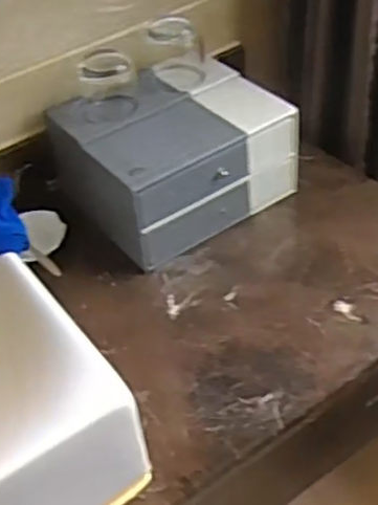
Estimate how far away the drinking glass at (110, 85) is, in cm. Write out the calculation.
Edge pixels: (106, 48), (106, 122)
True span ≈ 9.6 cm
Span in the image = 122 − 48 = 74 px
Focal length ≈ 720 px
Depth = focal length × true span ÷ span in the image = 720 × 9.6 ÷ 74 = 93.4 cm
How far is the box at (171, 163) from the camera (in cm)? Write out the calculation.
Edge pixels: (73, 199), (296, 109)
True span ≈ 32.8 cm
Span in the image = √((296 − 73)² + (199 − 109)²) = 240 px
Depth = focal length × true span ÷ span in the image = 720 × 32.8 ÷ 240 = 98.4 cm
